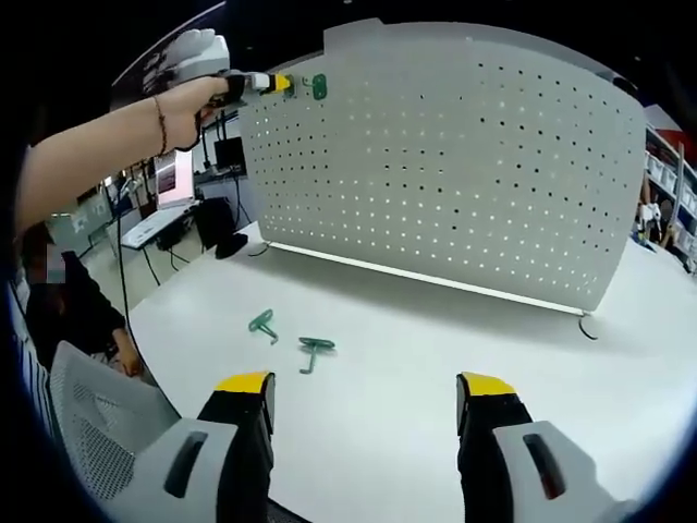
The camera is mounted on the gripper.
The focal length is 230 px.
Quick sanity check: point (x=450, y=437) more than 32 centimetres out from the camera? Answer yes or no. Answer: No.
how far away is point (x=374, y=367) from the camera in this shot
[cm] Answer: 24.4 centimetres.
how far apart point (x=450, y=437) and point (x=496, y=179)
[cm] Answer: 29.9 centimetres.
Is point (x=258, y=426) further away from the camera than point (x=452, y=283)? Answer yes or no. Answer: No.
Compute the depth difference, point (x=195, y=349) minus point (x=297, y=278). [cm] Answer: -13.9 centimetres.
